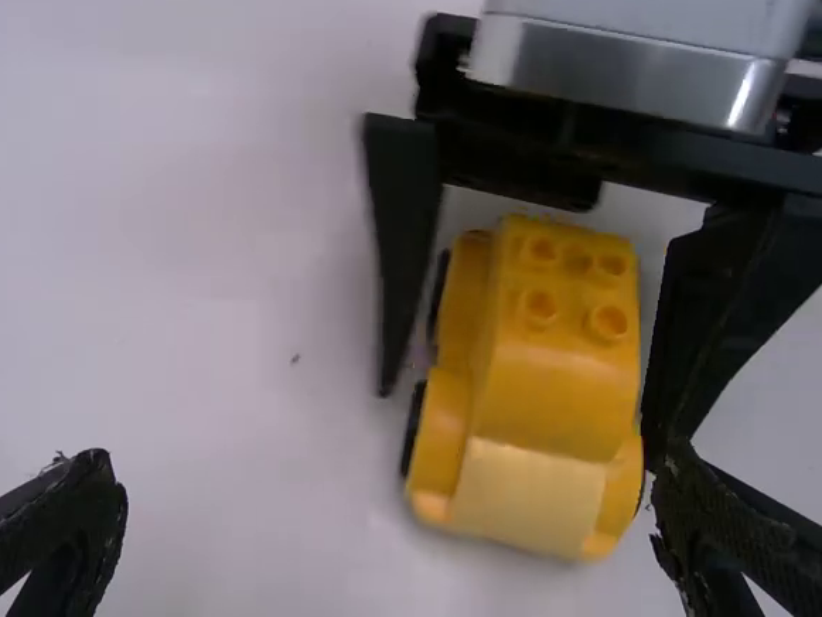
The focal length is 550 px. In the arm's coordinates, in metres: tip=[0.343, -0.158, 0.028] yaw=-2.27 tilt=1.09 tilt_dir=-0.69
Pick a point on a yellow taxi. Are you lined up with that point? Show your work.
Yellow taxi: pixel (553, 396)
Going straight down, the gripper lands at: (388, 555)
Offset right in the image ≈ 0.037 m
Offset up in the image ≈ 0.022 m
Image right, in the arm's axes = (cos(yaw), sin(yaw)) = (cos(-2.27), sin(-2.27)) = (-0.644, -0.765)
Image up, in the arm's axes = (-sin(yaw), cos(yaw)) = (0.765, -0.644)
Move = offset right · image right + offset up · image up = 0.037 · (-0.644, -0.765) + 0.022 · (0.765, -0.644) = (-0.007, -0.042) m
Goal = tip + move = (0.343, -0.158) + (-0.007, -0.042) = (0.336, -0.200) m
Distance to move = √((-0.007)² + (-0.042)²) = 0.043 m
Lined up (within 0.02 m)? 0.043 ≥ 0.02, so no
